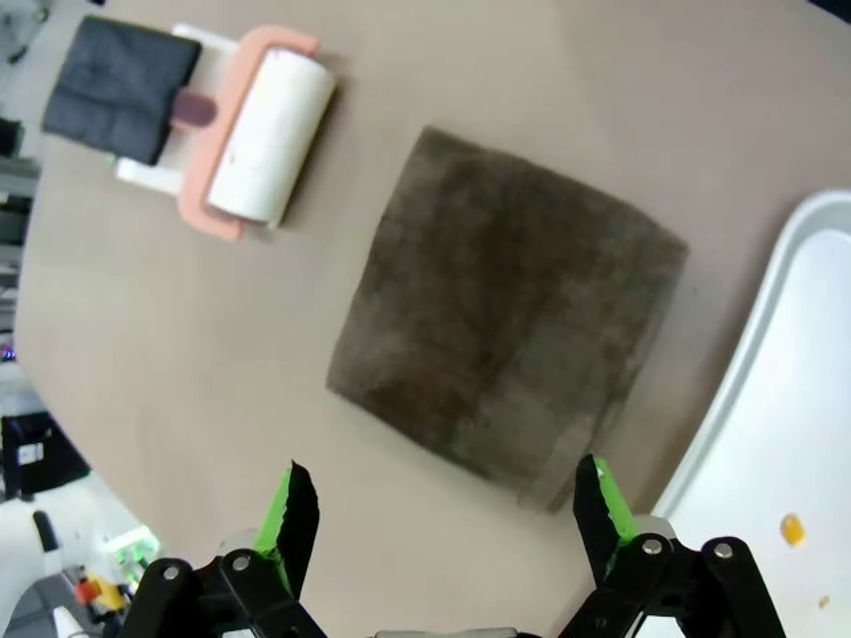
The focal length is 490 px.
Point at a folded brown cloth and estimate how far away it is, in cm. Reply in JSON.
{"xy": [505, 311], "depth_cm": 24.9}
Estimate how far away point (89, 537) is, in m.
0.506
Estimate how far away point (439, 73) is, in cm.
27.2
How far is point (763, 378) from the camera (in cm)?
20.5
